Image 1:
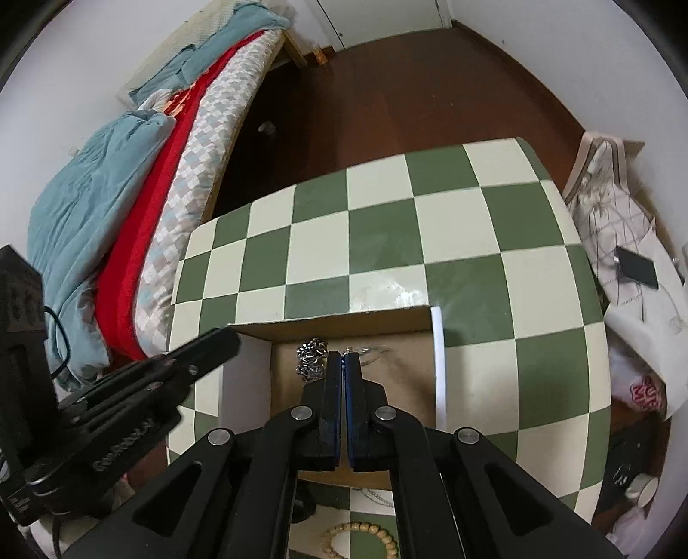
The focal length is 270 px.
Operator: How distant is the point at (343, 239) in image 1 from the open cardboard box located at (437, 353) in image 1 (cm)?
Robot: about 16.9 centimetres
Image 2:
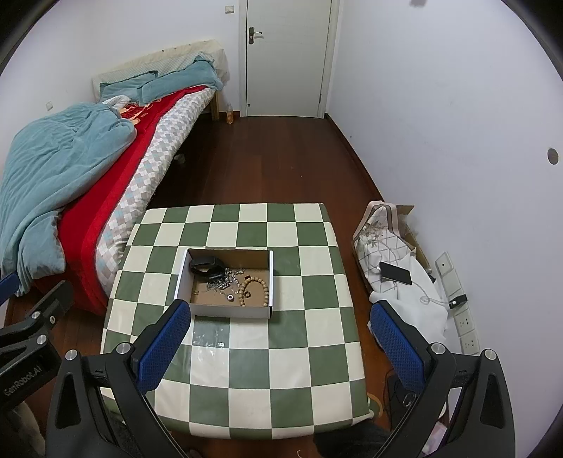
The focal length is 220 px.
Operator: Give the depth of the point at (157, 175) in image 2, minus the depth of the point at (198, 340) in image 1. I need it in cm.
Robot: 58.2 centimetres
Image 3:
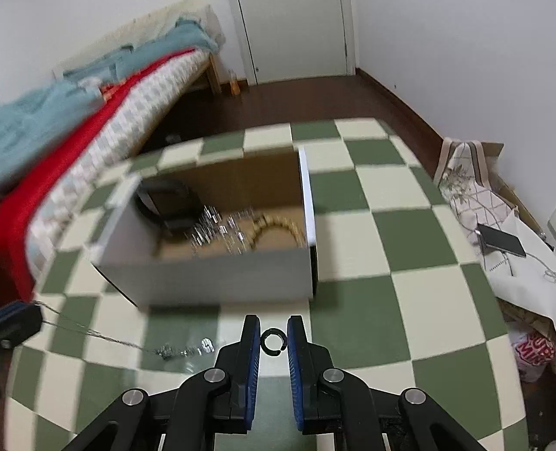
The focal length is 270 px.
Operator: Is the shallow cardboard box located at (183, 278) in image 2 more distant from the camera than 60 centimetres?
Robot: no
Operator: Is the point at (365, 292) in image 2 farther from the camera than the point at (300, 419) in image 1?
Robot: yes
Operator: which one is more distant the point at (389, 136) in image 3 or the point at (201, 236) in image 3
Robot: the point at (389, 136) in image 3
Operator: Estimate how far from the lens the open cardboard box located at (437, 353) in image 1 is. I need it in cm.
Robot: about 14.5 centimetres
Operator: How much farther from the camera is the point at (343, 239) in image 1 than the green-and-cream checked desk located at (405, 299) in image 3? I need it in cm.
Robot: 8.1 centimetres
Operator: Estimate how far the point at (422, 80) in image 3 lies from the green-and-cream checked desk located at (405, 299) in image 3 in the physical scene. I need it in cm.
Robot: about 131.5 centimetres
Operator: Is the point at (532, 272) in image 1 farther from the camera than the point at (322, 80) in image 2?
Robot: no
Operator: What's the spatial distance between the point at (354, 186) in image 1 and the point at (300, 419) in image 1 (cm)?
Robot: about 27.5 centimetres
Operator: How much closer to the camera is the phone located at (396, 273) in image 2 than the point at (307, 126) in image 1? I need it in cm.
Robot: 34.2 centimetres
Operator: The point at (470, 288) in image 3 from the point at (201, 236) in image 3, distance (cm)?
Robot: about 26.9 centimetres
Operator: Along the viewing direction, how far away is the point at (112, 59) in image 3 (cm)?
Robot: about 152.3 centimetres
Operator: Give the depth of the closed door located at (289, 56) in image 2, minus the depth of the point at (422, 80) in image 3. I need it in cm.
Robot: 48.8 centimetres
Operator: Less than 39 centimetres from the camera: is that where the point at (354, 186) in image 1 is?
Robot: yes
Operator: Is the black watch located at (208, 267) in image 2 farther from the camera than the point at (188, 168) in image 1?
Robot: no
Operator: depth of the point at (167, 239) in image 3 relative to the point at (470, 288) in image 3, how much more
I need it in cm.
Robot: about 8.9 centimetres
